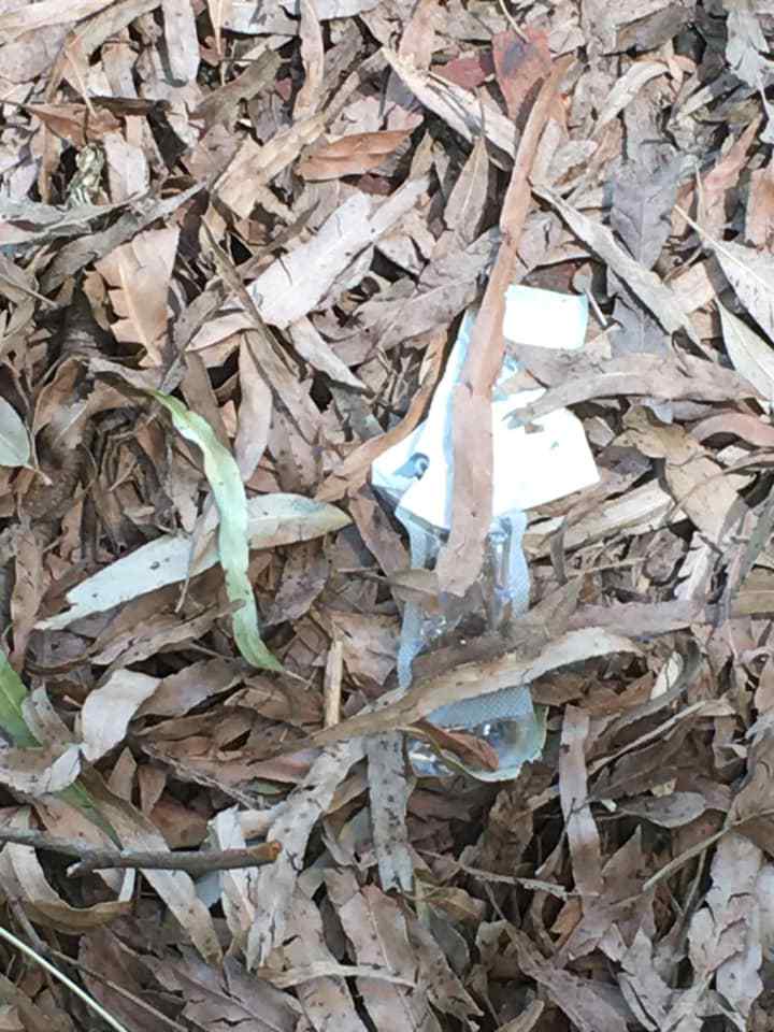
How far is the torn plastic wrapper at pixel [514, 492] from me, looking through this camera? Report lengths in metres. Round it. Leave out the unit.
0.65
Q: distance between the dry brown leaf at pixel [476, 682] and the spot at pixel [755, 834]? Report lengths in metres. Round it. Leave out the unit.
0.11
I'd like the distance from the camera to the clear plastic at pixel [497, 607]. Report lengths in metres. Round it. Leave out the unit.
0.64
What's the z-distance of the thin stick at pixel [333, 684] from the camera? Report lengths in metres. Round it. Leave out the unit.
0.64
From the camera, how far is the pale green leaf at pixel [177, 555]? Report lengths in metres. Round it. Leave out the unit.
0.64
